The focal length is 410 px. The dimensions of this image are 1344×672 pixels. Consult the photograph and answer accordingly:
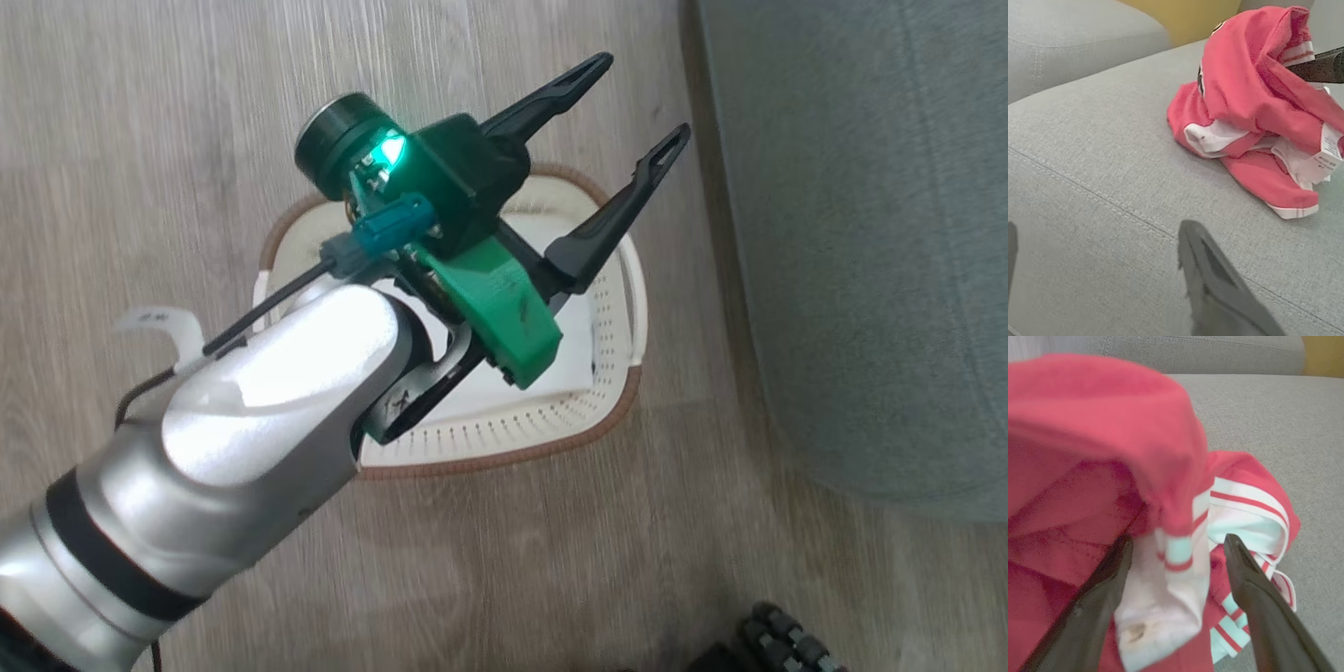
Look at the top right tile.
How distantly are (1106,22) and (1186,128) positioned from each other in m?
0.555

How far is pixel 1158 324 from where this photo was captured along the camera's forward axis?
1.160 ft

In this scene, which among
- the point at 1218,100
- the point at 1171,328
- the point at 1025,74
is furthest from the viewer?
the point at 1025,74

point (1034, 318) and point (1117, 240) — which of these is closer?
point (1117, 240)

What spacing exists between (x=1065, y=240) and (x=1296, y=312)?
206 mm

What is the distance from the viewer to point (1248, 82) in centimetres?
39.0

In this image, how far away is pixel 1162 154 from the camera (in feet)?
1.368

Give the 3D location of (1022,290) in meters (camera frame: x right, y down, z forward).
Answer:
(-0.164, 0.132, 0.414)

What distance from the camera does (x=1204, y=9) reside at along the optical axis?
1119 mm

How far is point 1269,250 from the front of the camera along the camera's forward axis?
1.177 ft

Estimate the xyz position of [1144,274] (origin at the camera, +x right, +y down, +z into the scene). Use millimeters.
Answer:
(-27, 92, 351)

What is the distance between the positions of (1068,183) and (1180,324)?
0.532 feet

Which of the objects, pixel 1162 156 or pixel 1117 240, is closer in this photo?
pixel 1117 240

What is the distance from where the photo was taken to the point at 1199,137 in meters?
0.407

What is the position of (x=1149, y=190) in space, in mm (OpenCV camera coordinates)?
(-26, 20, 381)

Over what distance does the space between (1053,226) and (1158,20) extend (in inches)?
34.88

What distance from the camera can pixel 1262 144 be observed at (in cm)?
42.0

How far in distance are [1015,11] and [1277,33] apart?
0.545 m

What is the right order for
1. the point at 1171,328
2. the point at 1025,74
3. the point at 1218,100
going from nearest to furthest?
the point at 1171,328
the point at 1218,100
the point at 1025,74

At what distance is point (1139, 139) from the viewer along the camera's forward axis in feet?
1.413

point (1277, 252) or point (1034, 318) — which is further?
point (1034, 318)

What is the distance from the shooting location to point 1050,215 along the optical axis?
0.377 m

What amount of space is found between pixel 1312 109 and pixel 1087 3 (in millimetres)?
707
